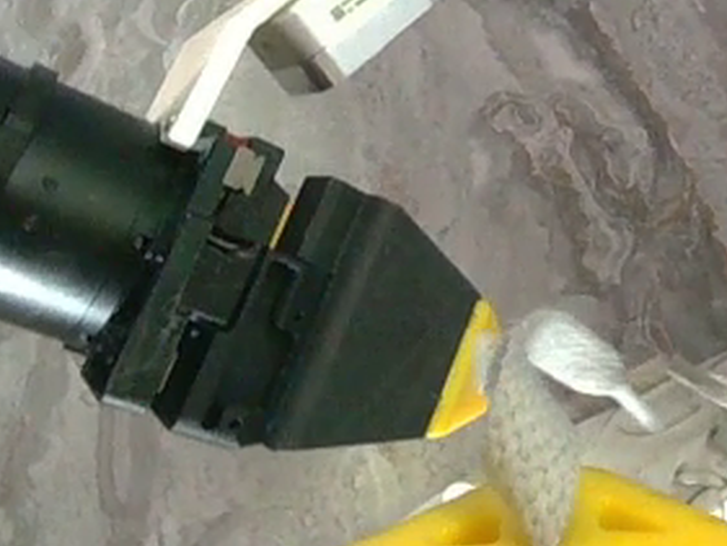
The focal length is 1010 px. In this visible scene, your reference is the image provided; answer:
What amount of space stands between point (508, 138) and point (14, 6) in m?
0.268

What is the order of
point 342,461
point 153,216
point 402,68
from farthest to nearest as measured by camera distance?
point 402,68 > point 342,461 > point 153,216

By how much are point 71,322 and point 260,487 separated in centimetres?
17.1

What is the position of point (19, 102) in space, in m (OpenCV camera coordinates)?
(-0.069, -0.036, 0.218)

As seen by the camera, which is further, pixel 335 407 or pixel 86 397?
pixel 86 397

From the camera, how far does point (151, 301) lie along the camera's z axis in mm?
218

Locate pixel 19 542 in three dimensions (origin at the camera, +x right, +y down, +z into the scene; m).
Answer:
(-0.121, 0.095, 0.402)

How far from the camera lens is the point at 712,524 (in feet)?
0.261

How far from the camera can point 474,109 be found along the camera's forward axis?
1.430 ft

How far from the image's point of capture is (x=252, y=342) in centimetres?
22.9

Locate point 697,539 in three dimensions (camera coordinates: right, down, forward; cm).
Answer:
(2.5, 2.0, 7.7)

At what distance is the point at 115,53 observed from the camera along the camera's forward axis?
0.498m

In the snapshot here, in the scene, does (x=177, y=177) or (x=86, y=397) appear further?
(x=86, y=397)

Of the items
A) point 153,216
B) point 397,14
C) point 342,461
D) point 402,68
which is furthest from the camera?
point 402,68

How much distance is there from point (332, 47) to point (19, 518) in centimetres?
24.2

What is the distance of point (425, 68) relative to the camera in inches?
17.75

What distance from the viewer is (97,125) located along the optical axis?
225 millimetres

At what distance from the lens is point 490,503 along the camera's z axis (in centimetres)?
8.7

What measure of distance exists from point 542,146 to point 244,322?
0.226 m

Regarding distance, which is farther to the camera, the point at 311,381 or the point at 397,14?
the point at 397,14

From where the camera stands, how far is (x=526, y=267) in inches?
15.65

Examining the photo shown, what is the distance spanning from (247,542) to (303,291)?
0.179 m

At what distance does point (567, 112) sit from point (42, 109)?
257mm
